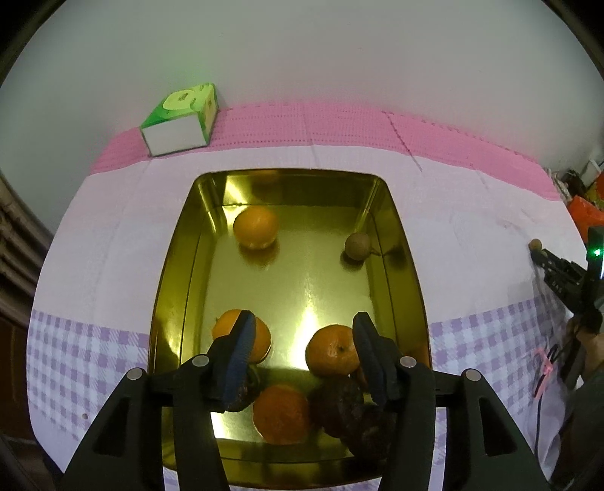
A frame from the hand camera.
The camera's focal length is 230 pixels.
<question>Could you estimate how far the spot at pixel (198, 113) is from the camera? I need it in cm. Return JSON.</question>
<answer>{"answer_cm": 24}</answer>
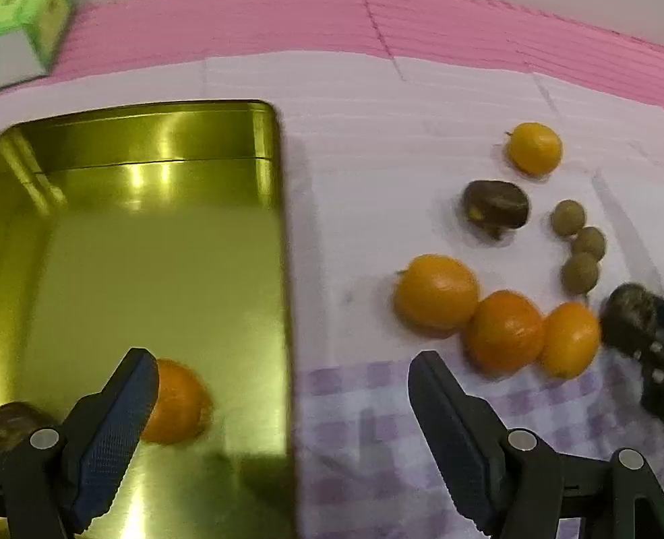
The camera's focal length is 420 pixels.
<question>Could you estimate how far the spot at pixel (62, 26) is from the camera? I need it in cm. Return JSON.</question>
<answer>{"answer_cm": 29}</answer>
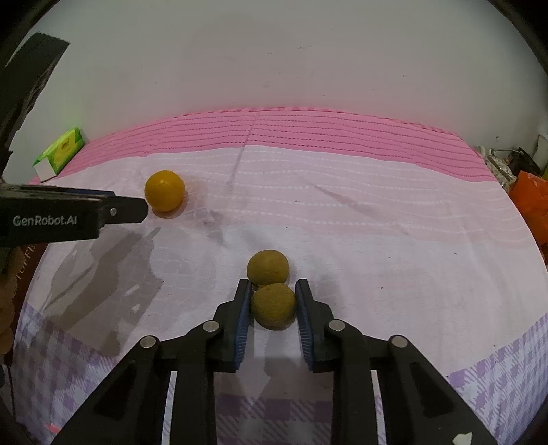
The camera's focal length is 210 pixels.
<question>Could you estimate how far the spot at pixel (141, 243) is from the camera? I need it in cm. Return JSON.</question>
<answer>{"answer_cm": 15}</answer>
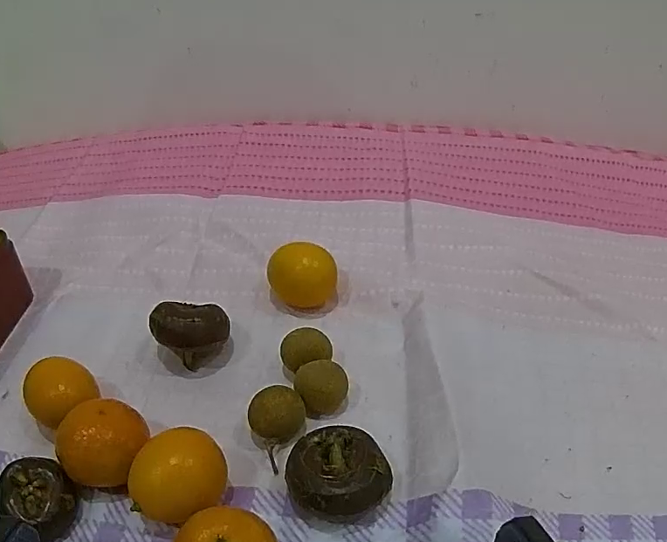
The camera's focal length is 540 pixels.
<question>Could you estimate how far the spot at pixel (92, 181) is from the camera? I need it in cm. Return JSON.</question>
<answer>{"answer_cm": 45}</answer>
